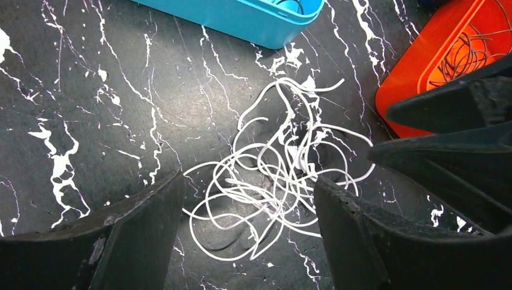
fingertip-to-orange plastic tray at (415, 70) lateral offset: 16.0 cm right
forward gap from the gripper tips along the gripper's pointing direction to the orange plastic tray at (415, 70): 13.4 cm
